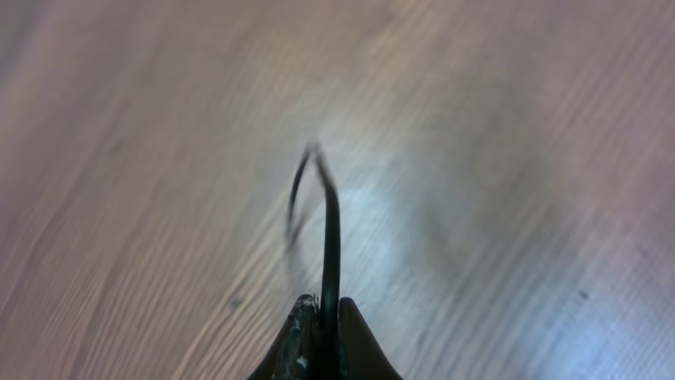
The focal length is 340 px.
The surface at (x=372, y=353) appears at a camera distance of 63mm.
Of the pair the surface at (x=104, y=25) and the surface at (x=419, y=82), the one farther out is the surface at (x=104, y=25).
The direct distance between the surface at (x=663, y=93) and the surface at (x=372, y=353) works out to 306mm.
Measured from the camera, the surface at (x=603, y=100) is 251mm away.
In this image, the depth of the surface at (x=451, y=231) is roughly 273mm.
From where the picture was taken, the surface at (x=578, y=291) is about 250mm away.
